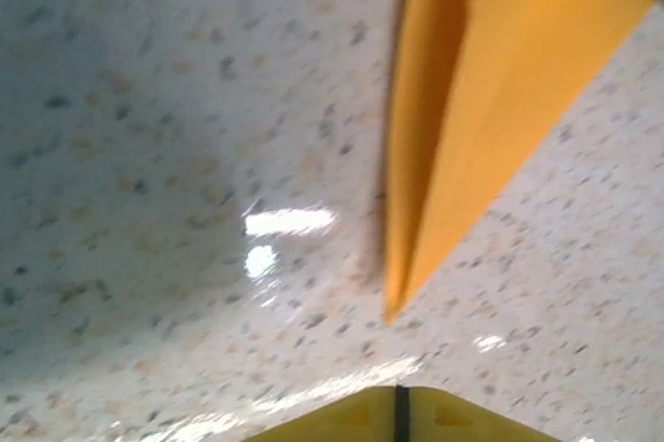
- Checking alignment with the orange paper sheet @ (517, 13): does the arm go left or right? Tell me briefly.
- Right, I think.
- With 4 cm more along my pointing direction, would I still be short of the orange paper sheet @ (517, 13)? (Y/N)
- Y
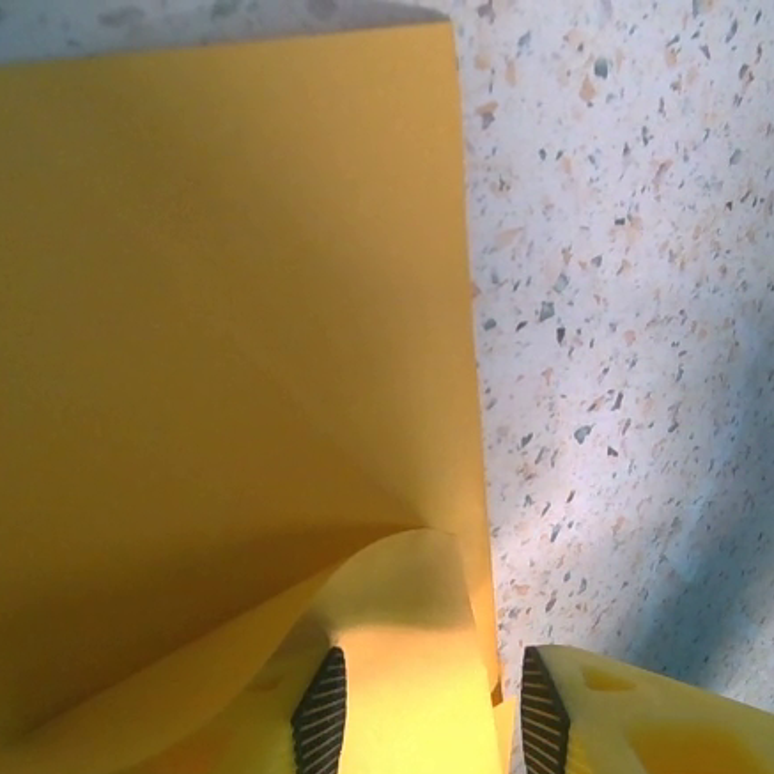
- Checking alignment with the paper @ (165, 358): does the arm go left or right? Tell me briefly.
- Left, I think.
